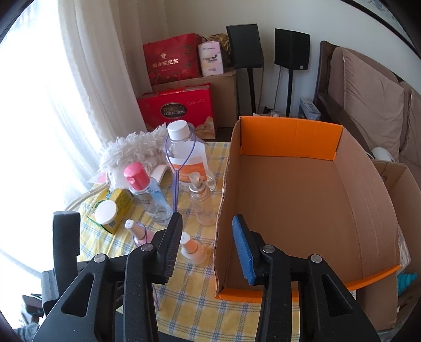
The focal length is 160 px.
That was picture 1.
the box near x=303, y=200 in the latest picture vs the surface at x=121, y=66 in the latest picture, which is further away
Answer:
the surface at x=121, y=66 in the latest picture
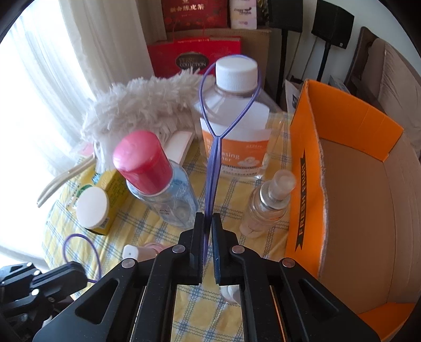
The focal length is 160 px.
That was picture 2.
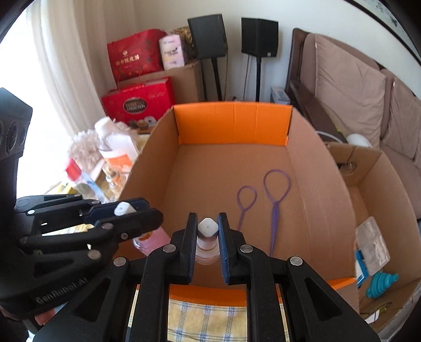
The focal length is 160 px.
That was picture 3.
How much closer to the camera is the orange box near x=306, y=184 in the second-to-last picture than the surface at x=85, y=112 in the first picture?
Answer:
21.1 centimeters
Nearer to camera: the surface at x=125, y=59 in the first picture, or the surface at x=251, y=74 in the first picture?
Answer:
the surface at x=125, y=59 in the first picture
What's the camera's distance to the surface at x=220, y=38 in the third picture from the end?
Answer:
about 64.0 centimeters
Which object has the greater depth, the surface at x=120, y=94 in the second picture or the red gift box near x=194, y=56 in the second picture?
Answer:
the red gift box near x=194, y=56 in the second picture
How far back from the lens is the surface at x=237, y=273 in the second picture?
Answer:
about 6.6 centimeters
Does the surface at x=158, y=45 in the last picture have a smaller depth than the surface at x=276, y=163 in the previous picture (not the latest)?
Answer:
no
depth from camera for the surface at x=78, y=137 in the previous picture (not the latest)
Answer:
about 36.2 centimeters
